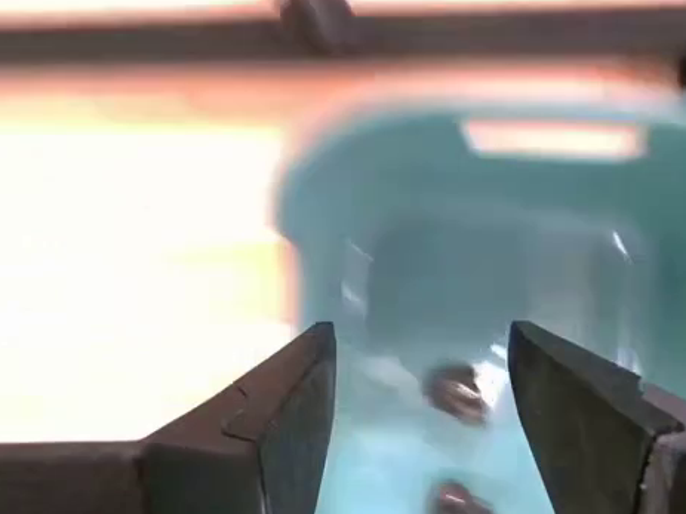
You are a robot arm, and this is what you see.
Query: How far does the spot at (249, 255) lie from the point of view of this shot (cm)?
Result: The spot at (249, 255) sits about 19.8 cm away.
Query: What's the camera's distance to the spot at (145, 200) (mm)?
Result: The camera is 203 mm from the spot at (145, 200).
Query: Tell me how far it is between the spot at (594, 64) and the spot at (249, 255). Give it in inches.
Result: Straight line: 6.1 in.
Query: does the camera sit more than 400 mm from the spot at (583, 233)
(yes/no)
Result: no
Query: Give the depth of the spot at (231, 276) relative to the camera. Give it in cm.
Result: About 19.9 cm from the camera.
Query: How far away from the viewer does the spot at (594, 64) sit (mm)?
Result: Its depth is about 176 mm.
